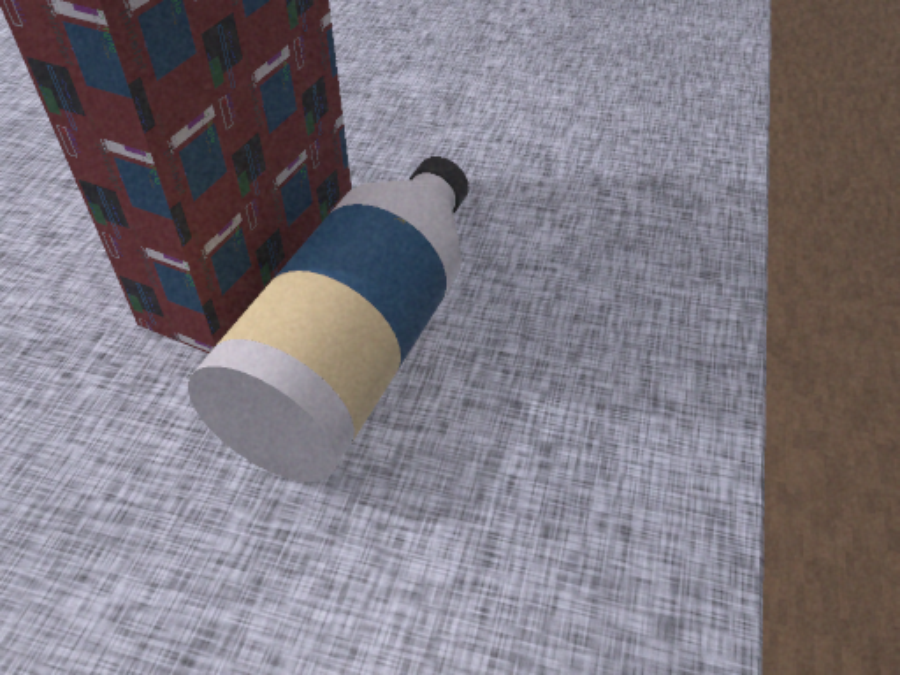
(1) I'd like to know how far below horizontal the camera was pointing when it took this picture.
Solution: about 47°
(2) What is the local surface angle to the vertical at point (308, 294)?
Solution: about 89°
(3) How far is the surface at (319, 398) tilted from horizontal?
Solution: about 49°
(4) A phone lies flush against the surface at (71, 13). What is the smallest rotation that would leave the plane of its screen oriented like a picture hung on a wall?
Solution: about 0°
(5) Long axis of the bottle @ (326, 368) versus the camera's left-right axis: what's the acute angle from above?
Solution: about 66°
